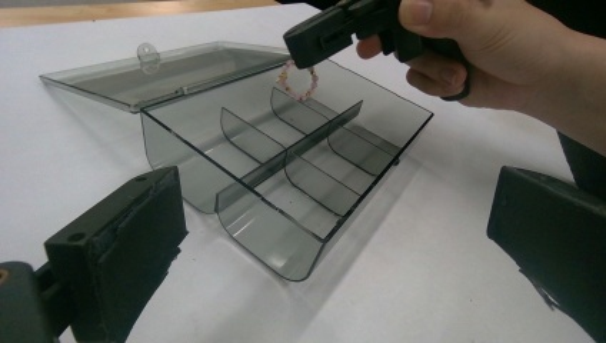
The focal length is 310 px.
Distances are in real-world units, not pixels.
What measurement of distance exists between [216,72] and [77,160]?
0.162m

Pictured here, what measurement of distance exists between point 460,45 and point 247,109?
0.156 m

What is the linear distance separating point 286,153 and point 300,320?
100mm

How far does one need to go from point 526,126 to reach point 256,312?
0.441 m

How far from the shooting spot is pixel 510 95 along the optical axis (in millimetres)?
224

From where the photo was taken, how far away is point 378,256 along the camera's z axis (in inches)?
7.44

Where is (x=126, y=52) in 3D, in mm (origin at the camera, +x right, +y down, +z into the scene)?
(-170, -116, 297)

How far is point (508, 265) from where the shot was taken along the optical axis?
210mm

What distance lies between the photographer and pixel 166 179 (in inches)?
2.93

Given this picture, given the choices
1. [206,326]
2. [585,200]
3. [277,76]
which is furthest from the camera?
[277,76]

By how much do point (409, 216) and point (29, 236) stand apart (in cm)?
22.0

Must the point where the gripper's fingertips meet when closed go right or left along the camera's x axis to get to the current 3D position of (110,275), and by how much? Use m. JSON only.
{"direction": "left", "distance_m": 0.043}

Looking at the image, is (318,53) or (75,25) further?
(75,25)

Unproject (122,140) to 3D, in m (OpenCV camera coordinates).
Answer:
(-0.122, -0.021, 0.208)

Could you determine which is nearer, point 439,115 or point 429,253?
point 429,253

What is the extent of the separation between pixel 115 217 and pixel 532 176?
0.100m

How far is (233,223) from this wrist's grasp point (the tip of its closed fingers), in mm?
75

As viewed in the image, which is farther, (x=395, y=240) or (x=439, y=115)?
(x=439, y=115)

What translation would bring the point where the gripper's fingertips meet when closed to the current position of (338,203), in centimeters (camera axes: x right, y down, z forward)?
(1.4, 2.0, 10.0)

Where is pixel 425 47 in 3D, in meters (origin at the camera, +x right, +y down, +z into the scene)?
(0.089, -0.090, 0.224)

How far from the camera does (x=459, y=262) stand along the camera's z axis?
20.1 centimetres

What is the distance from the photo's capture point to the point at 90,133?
0.674ft

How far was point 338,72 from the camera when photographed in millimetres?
286

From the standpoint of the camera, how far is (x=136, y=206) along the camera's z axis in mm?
62

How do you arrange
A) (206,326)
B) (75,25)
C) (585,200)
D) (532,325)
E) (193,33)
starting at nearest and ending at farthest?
1. (585,200)
2. (206,326)
3. (532,325)
4. (75,25)
5. (193,33)

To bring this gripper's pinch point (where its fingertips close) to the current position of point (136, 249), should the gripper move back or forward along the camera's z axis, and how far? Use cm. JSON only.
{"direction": "back", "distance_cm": 5.1}

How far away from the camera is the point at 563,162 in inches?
13.99
